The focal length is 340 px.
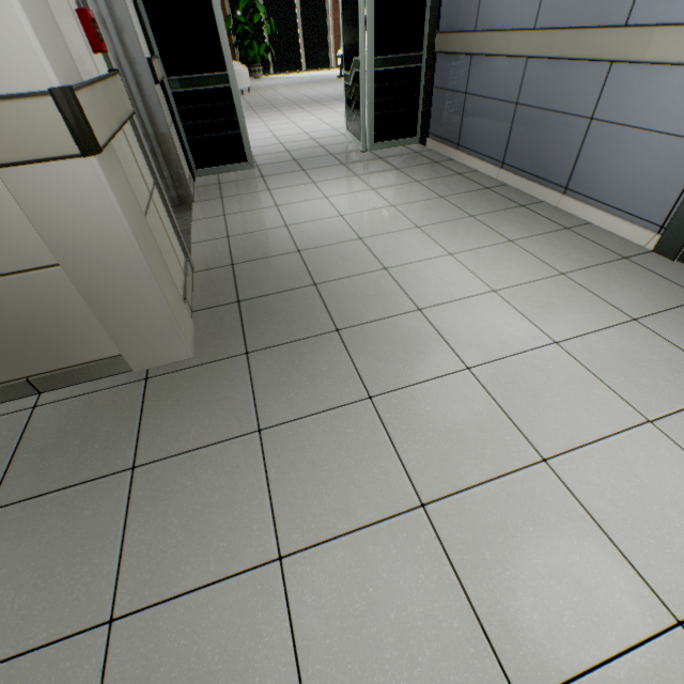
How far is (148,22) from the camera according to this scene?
3.25 m

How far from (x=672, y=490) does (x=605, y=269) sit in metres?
1.50

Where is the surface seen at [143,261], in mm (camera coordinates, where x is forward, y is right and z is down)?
(1426, -827, -336)

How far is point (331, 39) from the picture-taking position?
45.9 ft

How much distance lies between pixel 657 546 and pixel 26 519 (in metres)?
2.11

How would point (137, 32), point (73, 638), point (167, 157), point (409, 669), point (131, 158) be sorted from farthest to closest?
1. point (167, 157)
2. point (137, 32)
3. point (131, 158)
4. point (73, 638)
5. point (409, 669)

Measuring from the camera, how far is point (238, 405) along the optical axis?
1553mm

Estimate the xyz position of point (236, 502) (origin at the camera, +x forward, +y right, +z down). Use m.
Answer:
(1.23, -0.38, 0.58)

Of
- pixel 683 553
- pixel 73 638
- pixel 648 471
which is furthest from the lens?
pixel 648 471

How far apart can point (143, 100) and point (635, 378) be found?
3990 mm

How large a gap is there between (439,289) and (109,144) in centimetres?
177

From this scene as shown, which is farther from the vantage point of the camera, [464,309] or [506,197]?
[506,197]

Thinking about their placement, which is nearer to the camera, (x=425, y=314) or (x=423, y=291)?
(x=425, y=314)

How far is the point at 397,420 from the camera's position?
1443mm

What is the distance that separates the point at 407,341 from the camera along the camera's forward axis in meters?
1.80

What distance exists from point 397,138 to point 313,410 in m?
4.46

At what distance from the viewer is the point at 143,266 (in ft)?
4.72

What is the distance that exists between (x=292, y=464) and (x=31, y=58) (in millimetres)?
1504

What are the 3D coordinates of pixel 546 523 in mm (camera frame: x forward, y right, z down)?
(1119, 670, 593)

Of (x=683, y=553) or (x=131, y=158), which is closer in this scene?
(x=683, y=553)

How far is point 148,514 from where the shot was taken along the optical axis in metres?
1.22

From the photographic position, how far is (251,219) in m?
3.12

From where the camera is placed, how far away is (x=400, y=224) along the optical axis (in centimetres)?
285
